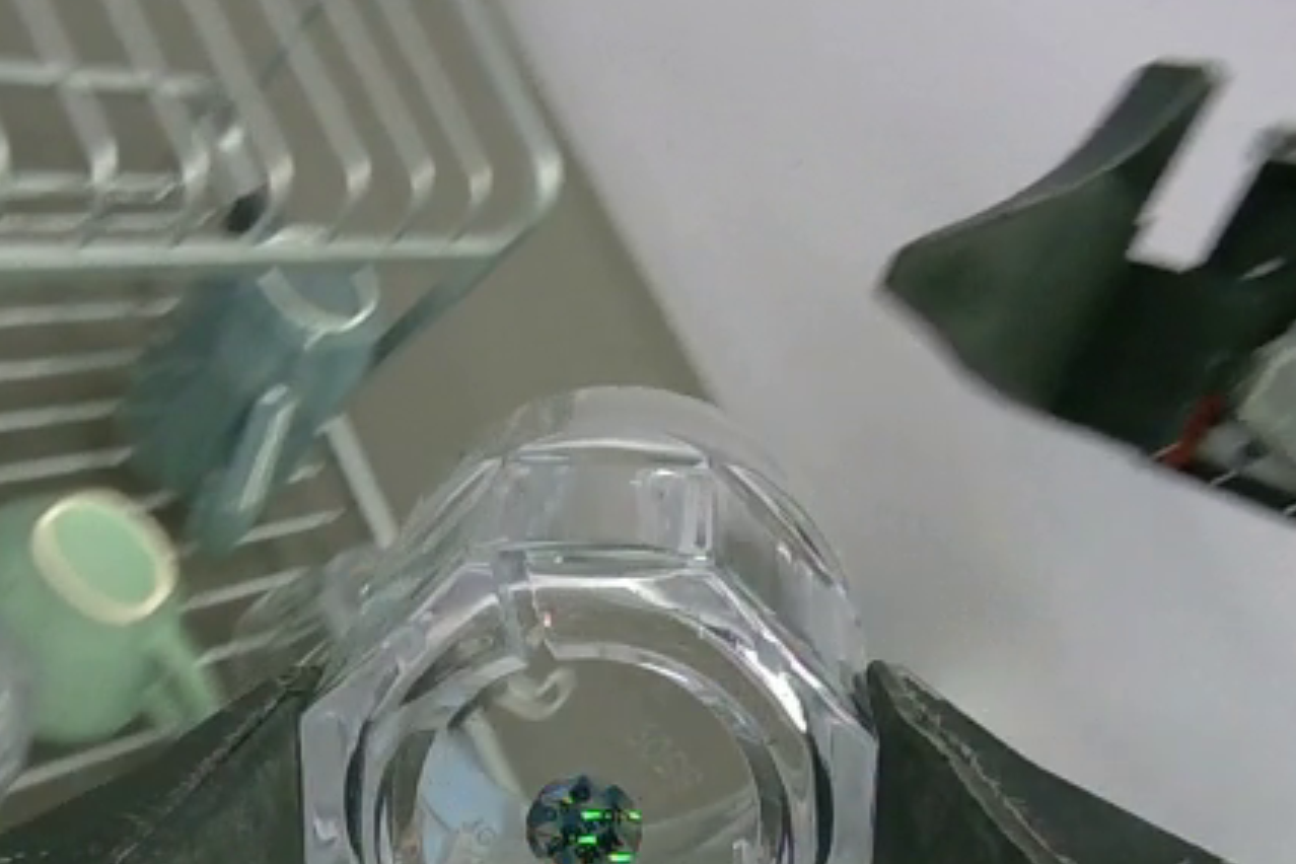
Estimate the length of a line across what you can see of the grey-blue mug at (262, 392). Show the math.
Actual size ≈ 7.2 cm
Opposite edges: (167, 320), (315, 433)
Size in pixels = sqrt((315 - 167)^2 + (433 - 320)^2) = 186 px
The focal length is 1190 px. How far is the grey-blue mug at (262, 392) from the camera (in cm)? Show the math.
Depth = focal length * actual size / size in pixels = 1190 * 7.2 / 186 = 46.1 cm
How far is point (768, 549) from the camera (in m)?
0.142
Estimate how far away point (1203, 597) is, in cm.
74.9
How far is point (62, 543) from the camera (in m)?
0.406
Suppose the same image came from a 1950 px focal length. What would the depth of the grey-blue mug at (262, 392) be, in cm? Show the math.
Depth = focal length * actual size / size in pixels = 1950 * 7.2 / 186 = 75.5 cm
